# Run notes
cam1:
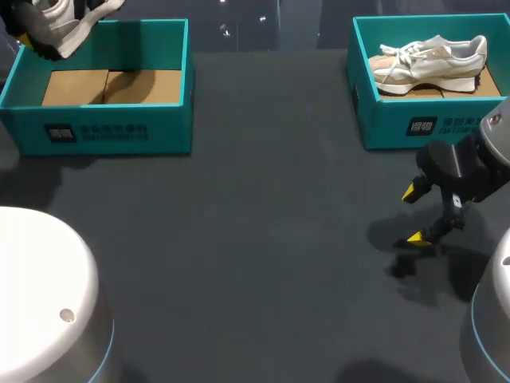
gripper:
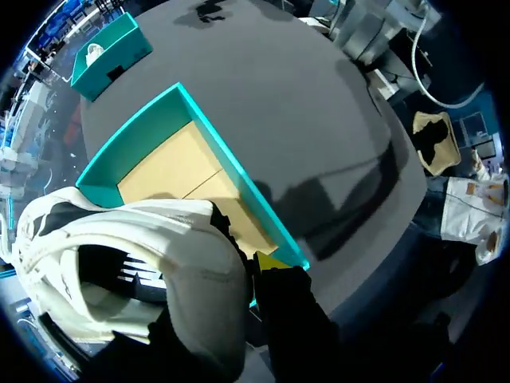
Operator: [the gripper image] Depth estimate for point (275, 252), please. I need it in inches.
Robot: The depth is 13.5 in.
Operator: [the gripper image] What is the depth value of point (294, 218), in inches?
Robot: 14.5 in or so.
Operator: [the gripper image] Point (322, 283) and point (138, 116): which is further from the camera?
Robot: Point (322, 283) is the more distant one.
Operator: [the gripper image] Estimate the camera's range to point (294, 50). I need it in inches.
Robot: 15.7 in.
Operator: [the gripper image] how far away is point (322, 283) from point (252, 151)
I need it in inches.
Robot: Roughly 14.8 in in a straight line.
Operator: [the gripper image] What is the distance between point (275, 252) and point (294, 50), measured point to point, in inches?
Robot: 23.8 in or so.
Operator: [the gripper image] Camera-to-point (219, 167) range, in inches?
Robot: Estimated at 14.1 in.
